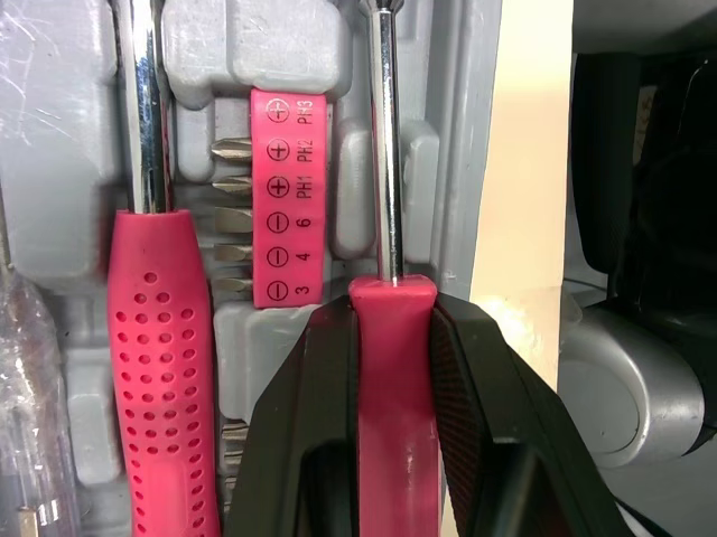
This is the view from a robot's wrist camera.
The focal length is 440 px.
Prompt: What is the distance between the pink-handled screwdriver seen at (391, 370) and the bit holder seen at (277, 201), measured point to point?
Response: Looks like 0.042 metres.

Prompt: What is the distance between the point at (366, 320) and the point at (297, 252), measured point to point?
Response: Looks like 0.022 metres.

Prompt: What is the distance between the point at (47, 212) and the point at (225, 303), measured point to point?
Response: Looks like 0.040 metres.

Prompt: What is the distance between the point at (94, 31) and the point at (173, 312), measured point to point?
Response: Looks like 0.056 metres.

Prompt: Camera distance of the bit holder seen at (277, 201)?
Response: It's 0.093 metres away.

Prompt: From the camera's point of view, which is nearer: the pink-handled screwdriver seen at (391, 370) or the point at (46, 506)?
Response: That would be the pink-handled screwdriver seen at (391, 370).

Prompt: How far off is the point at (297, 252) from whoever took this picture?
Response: 0.096 metres from the camera.

